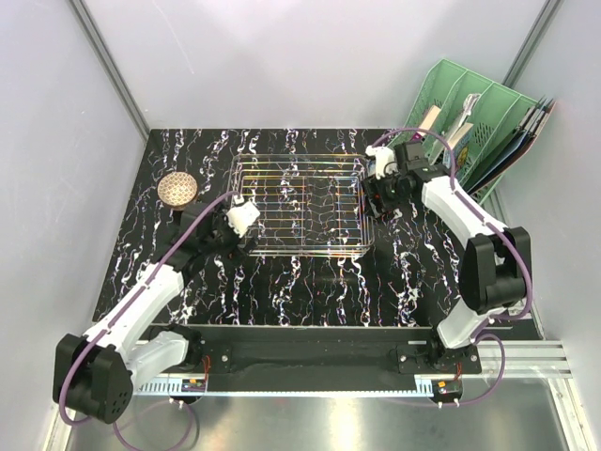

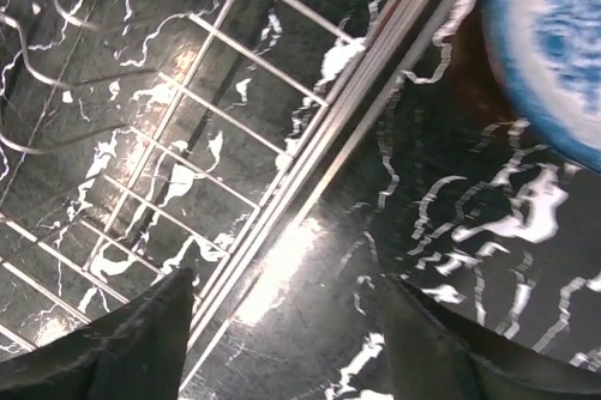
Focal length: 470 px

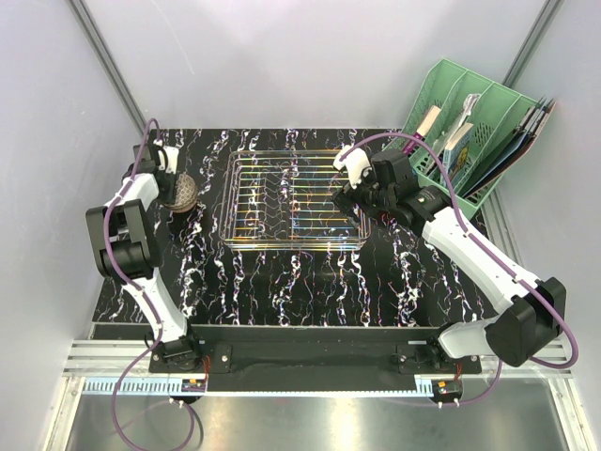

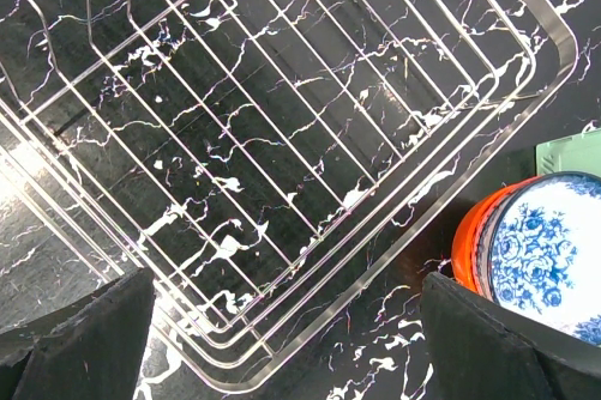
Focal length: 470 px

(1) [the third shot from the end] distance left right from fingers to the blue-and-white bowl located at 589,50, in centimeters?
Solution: 11.2 cm right or so.
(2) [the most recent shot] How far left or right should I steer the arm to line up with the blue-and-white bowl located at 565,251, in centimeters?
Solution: Approximately 21.2 cm right.
